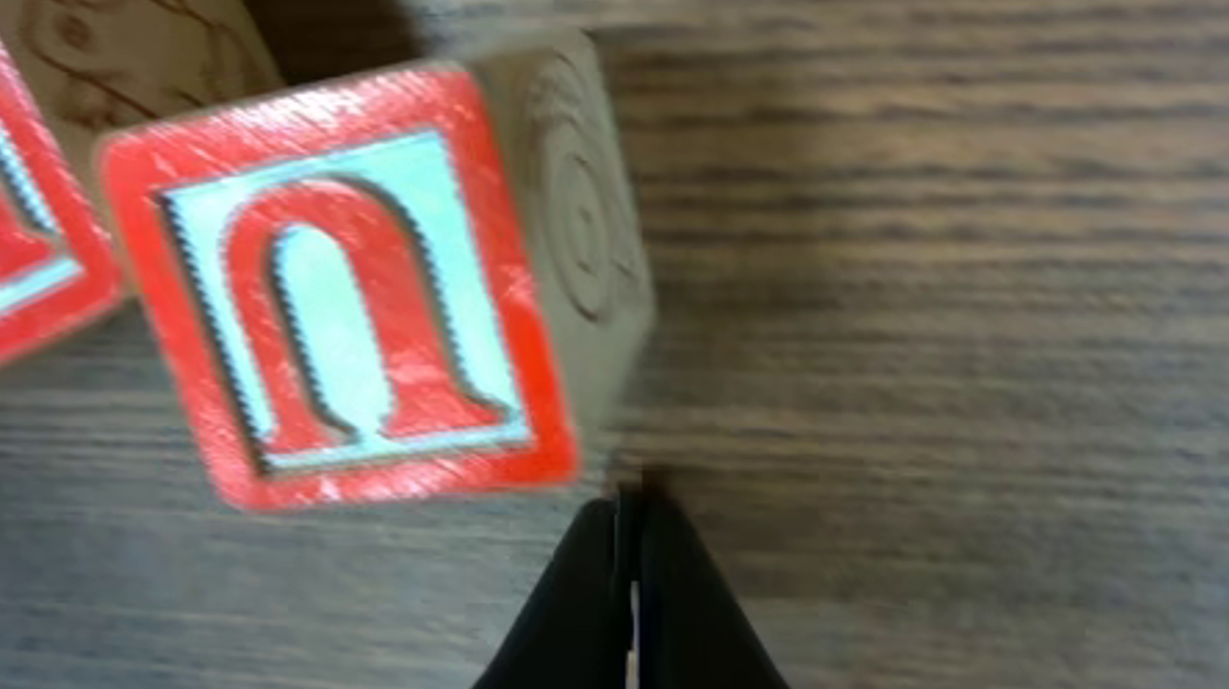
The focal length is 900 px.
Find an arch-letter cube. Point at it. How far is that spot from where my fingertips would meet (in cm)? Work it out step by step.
Where the fingertips would meet: at (631, 542), depth ~ 9.5 cm
Arch-letter cube: at (380, 242), depth ~ 6.1 cm
Forward = object depth - fingertip depth = 6.1 - 9.5 = -3.4 cm
Right of the fingertips ~ -1.7 cm
Down from the fingertips ~ -3.3 cm
Straight-line distance = sqrt(forward**2 + right**2 + down**2) = sqrt((-3.4)**2 + (-1.7)**2 + (-3.3)**2) = 5.0 cm
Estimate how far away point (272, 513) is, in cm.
10.6
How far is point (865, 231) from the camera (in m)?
0.085
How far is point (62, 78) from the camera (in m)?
0.066
